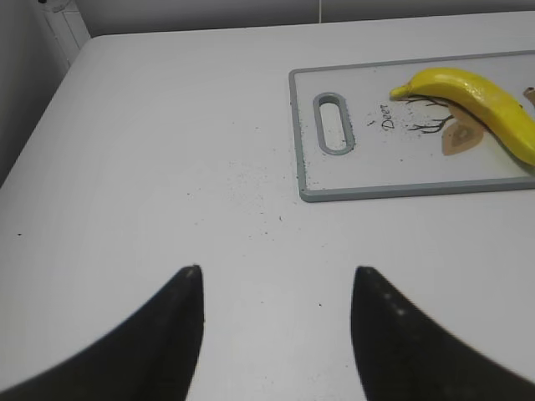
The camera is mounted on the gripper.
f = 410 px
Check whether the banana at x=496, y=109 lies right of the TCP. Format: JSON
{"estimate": true}
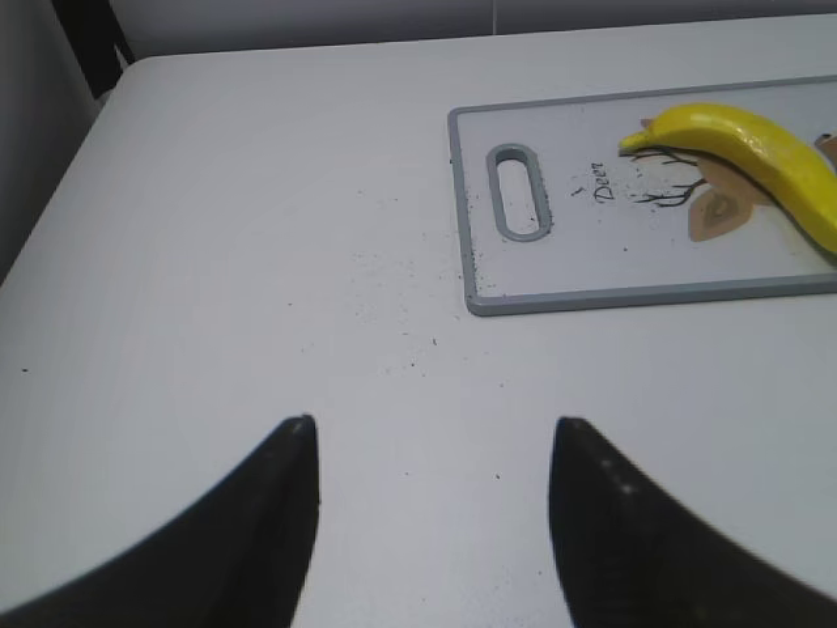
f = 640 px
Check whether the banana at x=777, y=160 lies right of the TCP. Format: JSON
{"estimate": true}
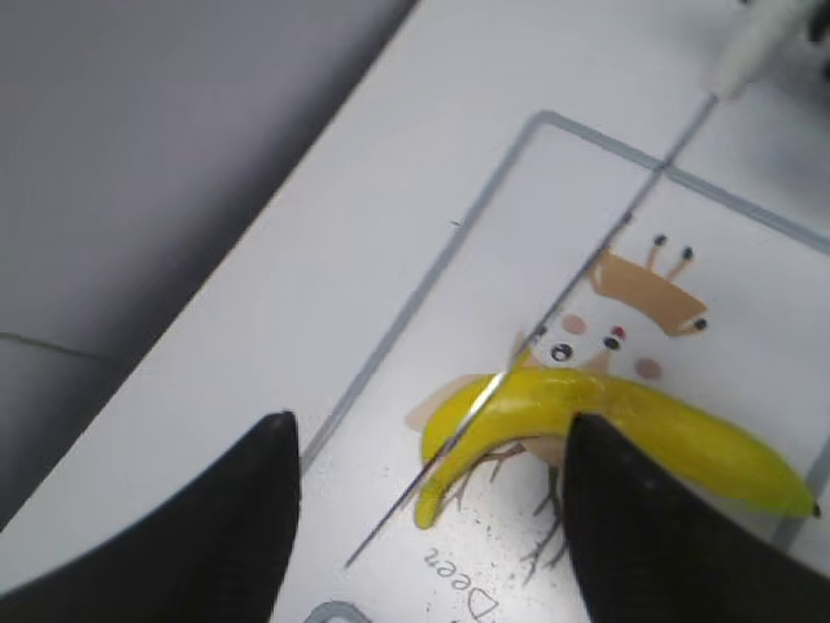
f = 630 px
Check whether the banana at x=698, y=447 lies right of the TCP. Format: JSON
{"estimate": true}
